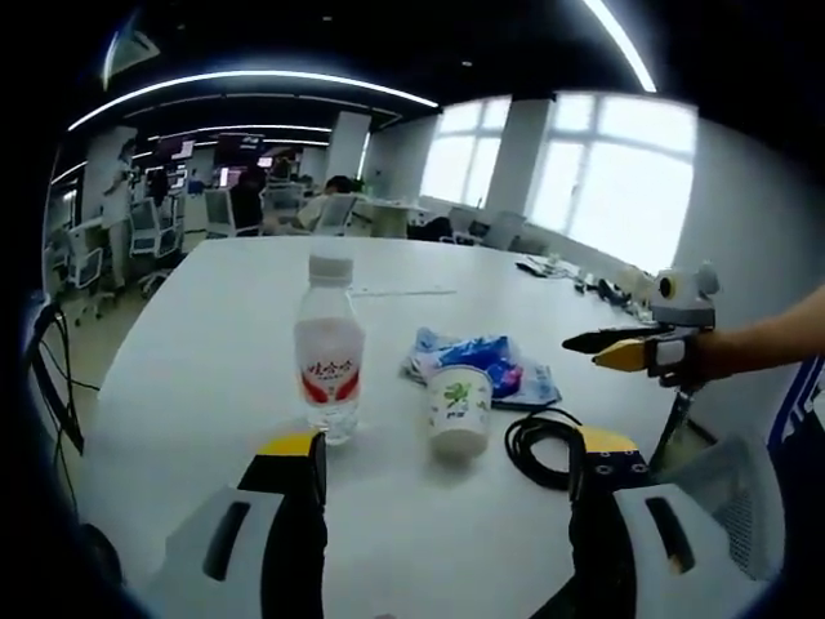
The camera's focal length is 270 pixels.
I'd like to know the width of the white paper cup. I need it in centimetres.
Answer: Approximately 5.9 centimetres
Say the depth of the bottle. I need it in centimetres.
Answer: Approximately 17.9 centimetres
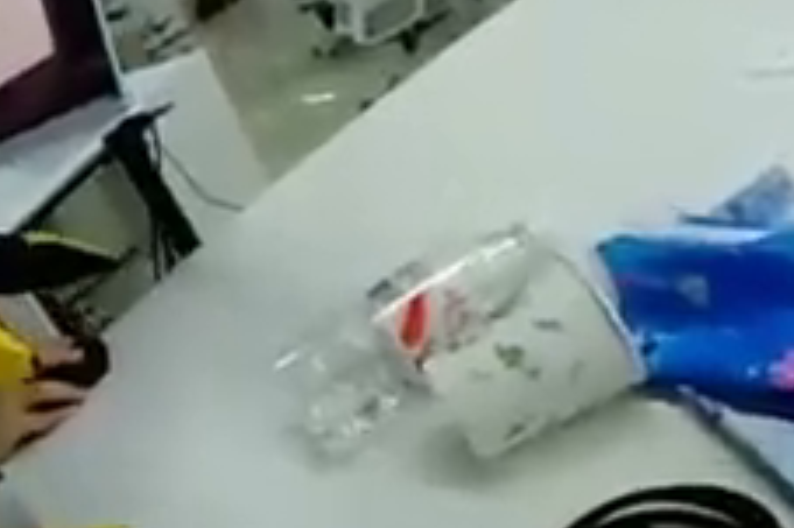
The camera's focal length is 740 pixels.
I'd like to know the width of the paper cup seen at 554,358. I need it in centimetres.
Answer: Approximately 5.3 centimetres
Say the depth of the paper cup seen at 554,358. I need it in centimetres.
Answer: Approximately 30.0 centimetres
